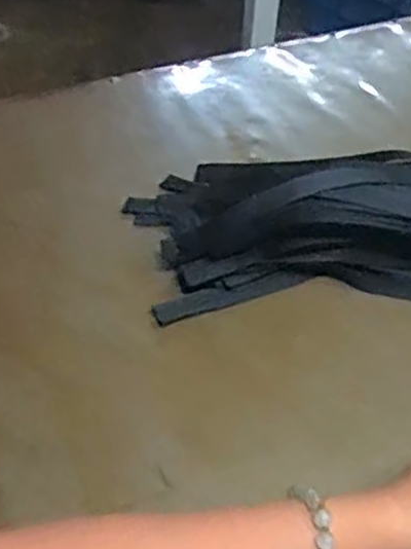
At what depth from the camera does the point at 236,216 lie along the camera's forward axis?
46.7 centimetres

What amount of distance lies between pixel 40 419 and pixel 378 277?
9.29 inches

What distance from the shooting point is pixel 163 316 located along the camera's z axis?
0.48m

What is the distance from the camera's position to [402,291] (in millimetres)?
499

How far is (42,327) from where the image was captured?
0.48 m

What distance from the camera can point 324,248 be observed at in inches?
18.94

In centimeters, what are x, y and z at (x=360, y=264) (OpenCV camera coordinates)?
(10.3, -0.7, 48.7)

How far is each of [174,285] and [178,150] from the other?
0.13 meters

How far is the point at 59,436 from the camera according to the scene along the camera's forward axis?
436 millimetres

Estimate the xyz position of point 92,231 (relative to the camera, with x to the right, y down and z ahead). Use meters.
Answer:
(-0.081, -0.031, 0.533)

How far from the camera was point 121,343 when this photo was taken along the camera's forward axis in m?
0.47

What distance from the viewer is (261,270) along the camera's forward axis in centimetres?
49.1

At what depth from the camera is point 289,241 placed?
47.5cm

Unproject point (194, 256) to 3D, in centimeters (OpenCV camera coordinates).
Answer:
(-0.7, -1.2, 48.6)
